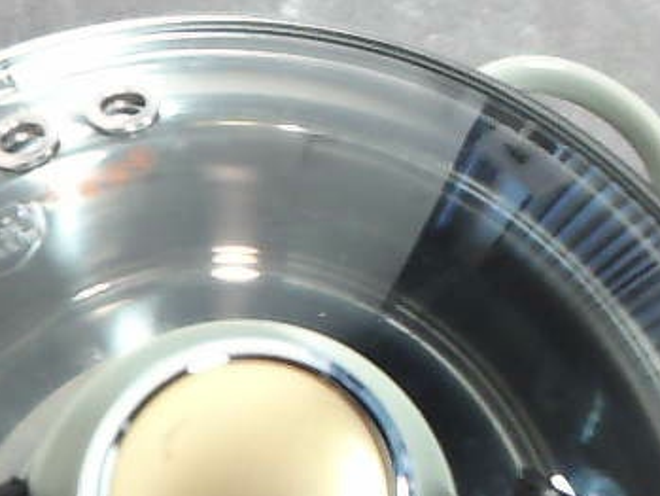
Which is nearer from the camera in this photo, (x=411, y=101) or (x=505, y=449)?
(x=411, y=101)

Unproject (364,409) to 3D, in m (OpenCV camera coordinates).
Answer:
(0.005, 0.023, 0.120)

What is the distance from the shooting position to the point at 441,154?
21.8 centimetres

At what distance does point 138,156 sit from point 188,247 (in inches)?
1.20

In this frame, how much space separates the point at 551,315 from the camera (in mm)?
222

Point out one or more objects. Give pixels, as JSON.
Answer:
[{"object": "clear lid", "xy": [218, 195]}]

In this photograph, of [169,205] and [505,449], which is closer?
[169,205]

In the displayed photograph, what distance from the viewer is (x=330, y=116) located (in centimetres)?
21.5

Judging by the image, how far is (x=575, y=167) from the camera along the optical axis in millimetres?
213

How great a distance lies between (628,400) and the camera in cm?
21.0

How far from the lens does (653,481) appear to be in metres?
0.204

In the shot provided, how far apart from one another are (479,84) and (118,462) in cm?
13.9

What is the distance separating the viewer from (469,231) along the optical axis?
0.225 meters

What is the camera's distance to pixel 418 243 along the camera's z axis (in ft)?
0.759

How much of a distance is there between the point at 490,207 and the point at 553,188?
1.5 centimetres

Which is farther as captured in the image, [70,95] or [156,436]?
[70,95]

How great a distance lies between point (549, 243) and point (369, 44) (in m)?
0.066

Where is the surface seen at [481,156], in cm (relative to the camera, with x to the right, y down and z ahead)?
(3.7, -2.2, 21.7)
